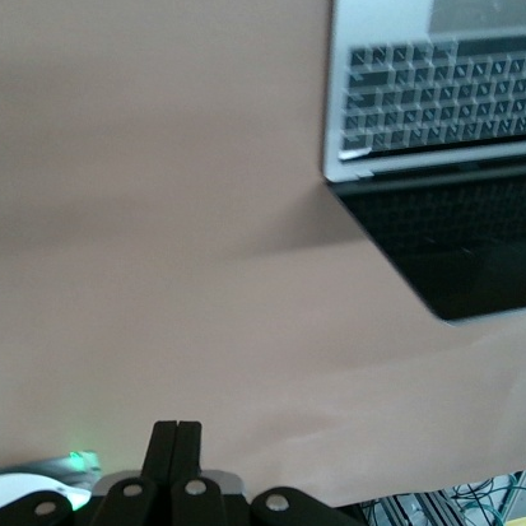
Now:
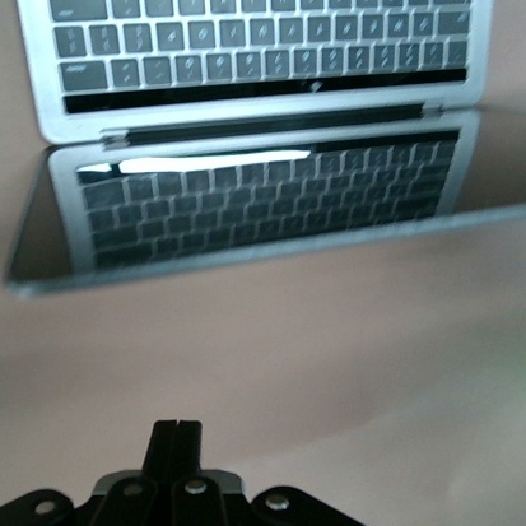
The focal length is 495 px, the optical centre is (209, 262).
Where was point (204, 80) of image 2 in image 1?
[425, 142]
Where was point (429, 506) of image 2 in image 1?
[496, 397]
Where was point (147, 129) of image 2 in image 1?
[384, 172]
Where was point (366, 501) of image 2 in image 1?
[456, 391]
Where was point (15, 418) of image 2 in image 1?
[268, 333]
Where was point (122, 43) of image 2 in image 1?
[382, 122]
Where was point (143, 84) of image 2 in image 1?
[389, 146]
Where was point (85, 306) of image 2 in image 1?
[322, 271]
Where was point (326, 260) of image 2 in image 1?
hidden
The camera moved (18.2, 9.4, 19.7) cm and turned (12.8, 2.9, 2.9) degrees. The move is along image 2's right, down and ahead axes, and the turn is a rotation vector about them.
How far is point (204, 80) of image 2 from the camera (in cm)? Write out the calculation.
Match in image 1: (425, 142)
Lens distortion: small
Corrected for the turn = (425, 142) rotated by (-12.8, -2.9, -2.9) degrees = (387, 247)
Shift in x = 387 - 204 = 183 px
Pixels from centre = 387 - 209 = 178 px
Depth = (focal length · move right - pixels from centre · move ahead) / shift = (495 · 18.2 - 178 · 19.7) / 183 = (9009 - 3506.6) / 183 = 5502.4 / 183 = 30.1 cm
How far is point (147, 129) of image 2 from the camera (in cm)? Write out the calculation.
Match in image 1: (384, 172)
Lens distortion: small
Corrected for the turn = (384, 172) rotated by (-12.8, -2.9, -2.9) degrees = (352, 276)
Shift in x = 352 - 147 = 205 px
Pixels from centre = 352 - 209 = 143 px
Depth = (focal length · move right - pixels from centre · move ahead) / shift = (495 · 18.2 - 143 · 19.7) / 205 = (9009 - 2817.1) / 205 = 6191.9 / 205 = 30.2 cm
